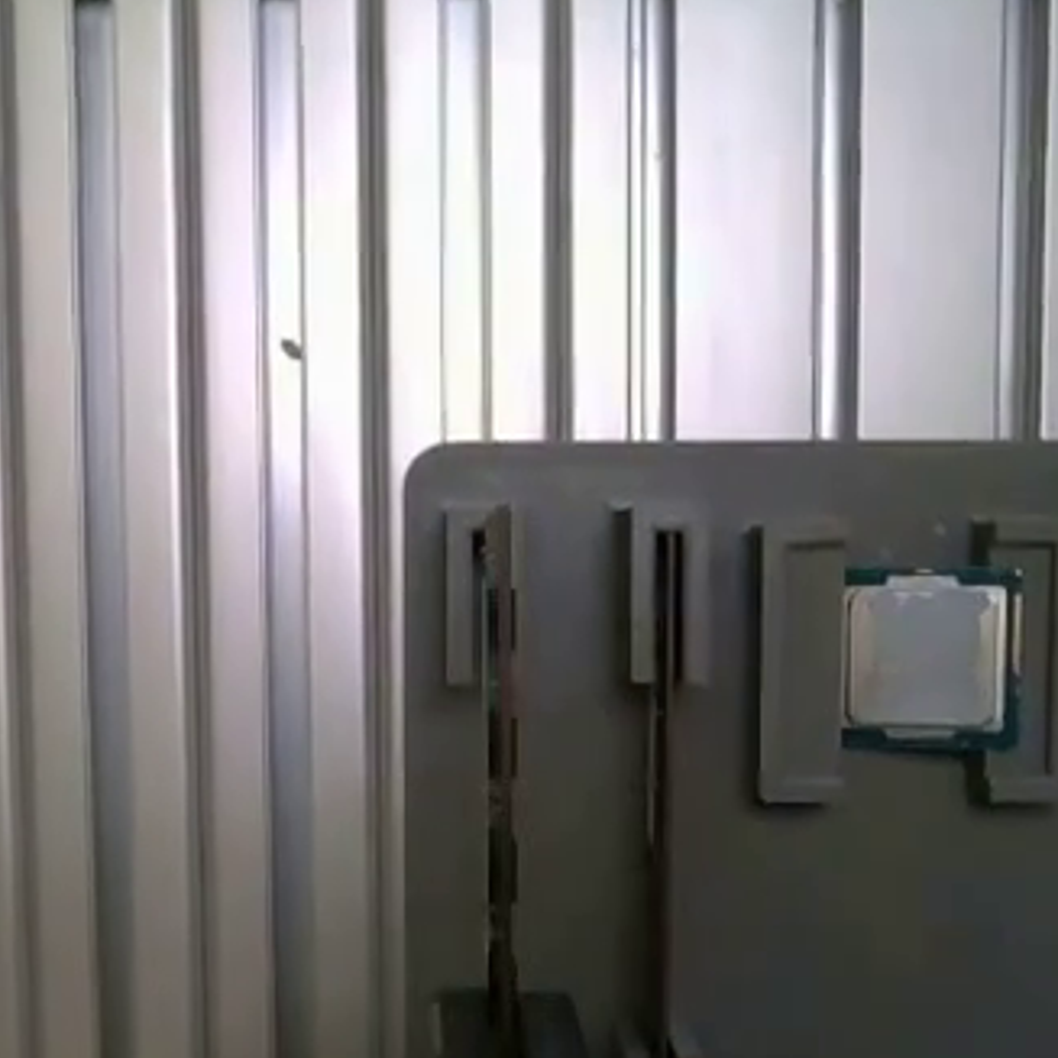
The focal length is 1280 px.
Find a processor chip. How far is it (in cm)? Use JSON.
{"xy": [933, 648], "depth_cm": 25.7}
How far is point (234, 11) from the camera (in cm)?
26.8
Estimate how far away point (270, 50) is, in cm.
26.9
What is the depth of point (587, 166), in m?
0.269
